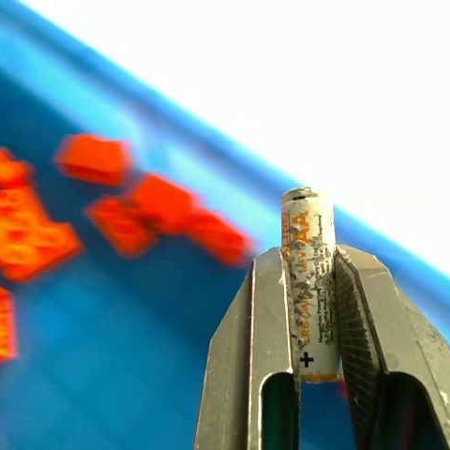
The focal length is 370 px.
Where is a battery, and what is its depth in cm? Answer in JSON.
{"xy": [308, 227], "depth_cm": 9.3}
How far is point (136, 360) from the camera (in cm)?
16.5
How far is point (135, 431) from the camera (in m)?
0.15
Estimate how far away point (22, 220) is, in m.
0.18
